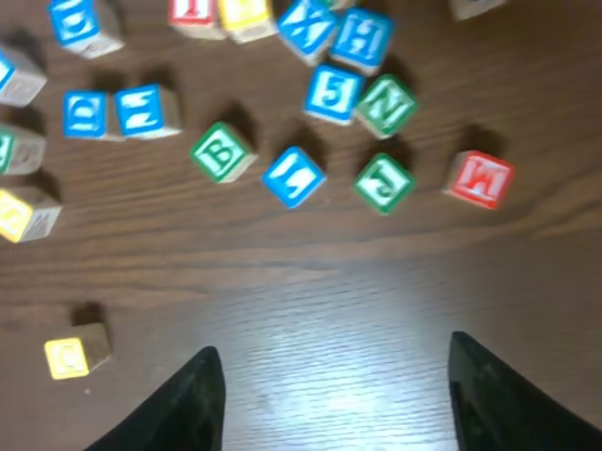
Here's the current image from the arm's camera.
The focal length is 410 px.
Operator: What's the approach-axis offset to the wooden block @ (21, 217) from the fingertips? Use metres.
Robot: around 0.195 metres
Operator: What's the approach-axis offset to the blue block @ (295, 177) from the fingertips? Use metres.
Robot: around 0.187 metres
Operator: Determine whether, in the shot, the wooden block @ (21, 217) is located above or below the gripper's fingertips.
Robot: above
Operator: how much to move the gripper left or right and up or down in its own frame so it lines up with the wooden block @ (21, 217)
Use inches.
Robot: 8.7 inches left, 1.8 inches down
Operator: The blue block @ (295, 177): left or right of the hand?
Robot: left
